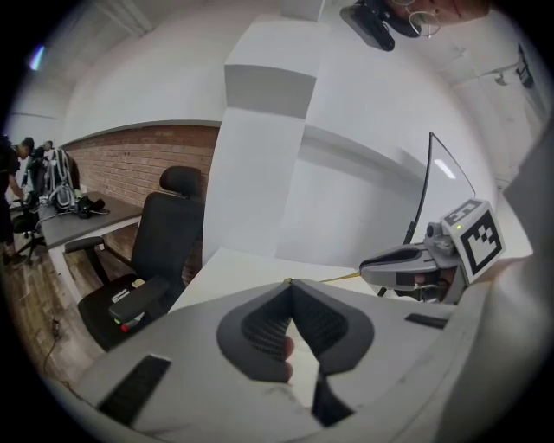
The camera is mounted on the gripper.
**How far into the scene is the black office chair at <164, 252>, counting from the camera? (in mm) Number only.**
554

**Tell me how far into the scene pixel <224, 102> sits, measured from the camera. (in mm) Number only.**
559

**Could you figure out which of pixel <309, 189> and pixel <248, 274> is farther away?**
pixel <309, 189>

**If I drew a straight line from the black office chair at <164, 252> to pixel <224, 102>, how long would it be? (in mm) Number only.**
892

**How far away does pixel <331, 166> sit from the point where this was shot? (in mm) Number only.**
689

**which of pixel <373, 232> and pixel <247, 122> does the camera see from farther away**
pixel <373, 232>

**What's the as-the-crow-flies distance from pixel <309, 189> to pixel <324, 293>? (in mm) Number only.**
687

